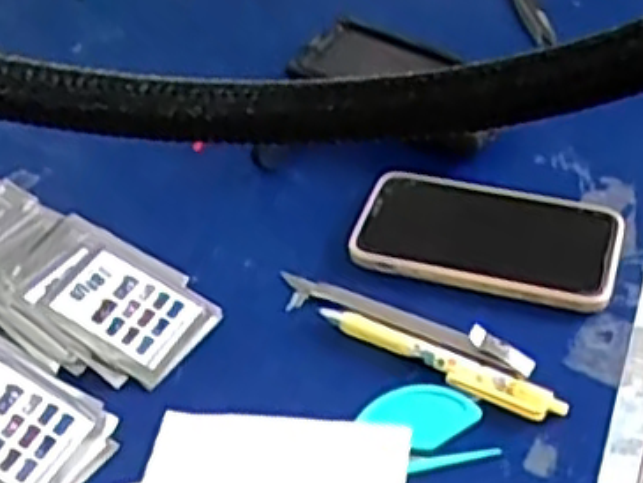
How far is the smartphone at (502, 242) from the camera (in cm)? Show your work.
Opposite edges: (358, 216), (619, 264)
Physical span across the line of sight ≈ 15.5 cm
Apparent span = √((619 - 358)² + (264 - 216)²) = 265 px
Focal length ≈ 980 px
Distance from the camera = focal length × physical span / apparent span = 980 × 15.5 / 265 = 57.3 cm
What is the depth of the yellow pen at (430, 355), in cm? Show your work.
Opposite edges: (320, 315), (568, 414)
Physical span across the line of sight ≈ 13.9 cm
Apparent span = √((568 - 320)² + (414 - 315)²) = 267 px
Distance from the camera = focal length × physical span / apparent span = 980 × 13.9 / 267 = 51.0 cm
